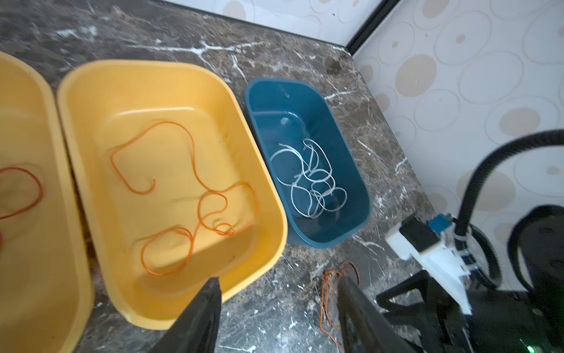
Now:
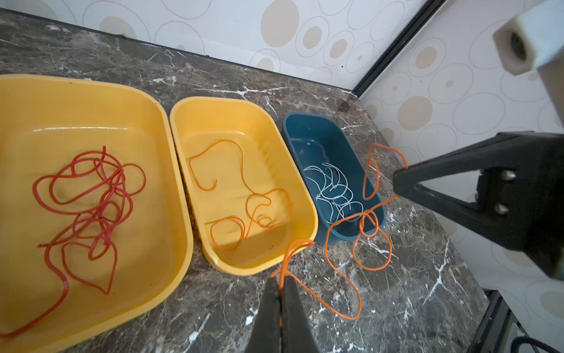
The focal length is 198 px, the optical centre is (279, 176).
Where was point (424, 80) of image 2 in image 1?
[431, 34]
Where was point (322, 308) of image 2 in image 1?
[293, 323]
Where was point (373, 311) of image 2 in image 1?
hidden
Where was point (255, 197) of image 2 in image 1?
[211, 197]
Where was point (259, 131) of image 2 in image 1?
[217, 106]
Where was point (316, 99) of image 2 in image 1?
[300, 58]
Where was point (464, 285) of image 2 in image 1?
hidden
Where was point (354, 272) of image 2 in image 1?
[333, 273]
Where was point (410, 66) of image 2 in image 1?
[416, 15]
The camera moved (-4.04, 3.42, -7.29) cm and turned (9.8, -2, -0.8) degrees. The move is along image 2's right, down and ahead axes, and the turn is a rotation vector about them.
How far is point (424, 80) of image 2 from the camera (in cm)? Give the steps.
Match in image 1: (431, 34)
Lens distortion: small, but non-square pixels can throw off triangulation
Depth by eye ≈ 63.0 cm
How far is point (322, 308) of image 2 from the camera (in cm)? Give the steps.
Match in image 1: (293, 323)
Lens distortion: small, but non-square pixels can throw off triangulation
Depth by eye ≈ 29.2 cm
